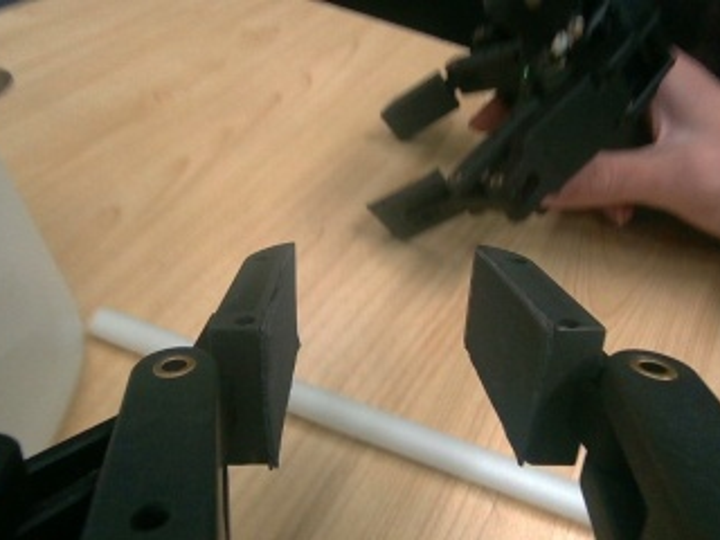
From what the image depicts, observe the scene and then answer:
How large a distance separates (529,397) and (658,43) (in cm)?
16.5

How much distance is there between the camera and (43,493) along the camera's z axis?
0.06 metres

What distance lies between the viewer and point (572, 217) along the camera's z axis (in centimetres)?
26.0

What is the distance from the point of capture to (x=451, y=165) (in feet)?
0.93

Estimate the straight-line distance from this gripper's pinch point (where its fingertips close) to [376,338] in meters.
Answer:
0.09

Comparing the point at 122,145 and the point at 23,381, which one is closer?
the point at 23,381

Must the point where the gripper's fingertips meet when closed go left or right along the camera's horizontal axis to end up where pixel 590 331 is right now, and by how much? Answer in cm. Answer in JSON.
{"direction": "right", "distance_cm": 3.0}

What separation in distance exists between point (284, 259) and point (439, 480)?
0.11 meters

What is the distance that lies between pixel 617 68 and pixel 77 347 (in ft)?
0.73

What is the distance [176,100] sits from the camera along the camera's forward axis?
1.012 ft

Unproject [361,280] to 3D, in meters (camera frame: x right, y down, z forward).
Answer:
(0.000, 0.005, 0.223)

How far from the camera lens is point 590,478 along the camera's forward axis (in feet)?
0.24

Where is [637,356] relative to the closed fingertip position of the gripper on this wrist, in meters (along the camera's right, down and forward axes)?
(0.037, 0.005, -0.040)

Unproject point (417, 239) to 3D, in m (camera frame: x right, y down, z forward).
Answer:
(0.028, -0.015, 0.242)

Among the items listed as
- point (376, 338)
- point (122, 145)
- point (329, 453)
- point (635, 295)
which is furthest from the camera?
point (122, 145)

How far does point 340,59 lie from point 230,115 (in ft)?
0.34

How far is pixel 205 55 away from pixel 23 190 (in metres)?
0.17

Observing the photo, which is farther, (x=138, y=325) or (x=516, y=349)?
(x=138, y=325)

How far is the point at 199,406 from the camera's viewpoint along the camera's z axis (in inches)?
2.43

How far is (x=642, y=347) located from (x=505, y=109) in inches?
5.09

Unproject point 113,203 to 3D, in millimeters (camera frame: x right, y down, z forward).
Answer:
(-126, -34, 243)

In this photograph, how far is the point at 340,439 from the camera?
0.17 m

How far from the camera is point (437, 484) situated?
0.17 meters

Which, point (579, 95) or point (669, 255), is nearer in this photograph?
point (579, 95)

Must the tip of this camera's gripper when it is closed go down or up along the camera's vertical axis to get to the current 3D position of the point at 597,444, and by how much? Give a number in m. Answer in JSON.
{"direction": "down", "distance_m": 0.018}

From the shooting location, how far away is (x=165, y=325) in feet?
0.66

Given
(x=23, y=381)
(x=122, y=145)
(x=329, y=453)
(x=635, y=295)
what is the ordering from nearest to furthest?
(x=23, y=381) → (x=329, y=453) → (x=635, y=295) → (x=122, y=145)
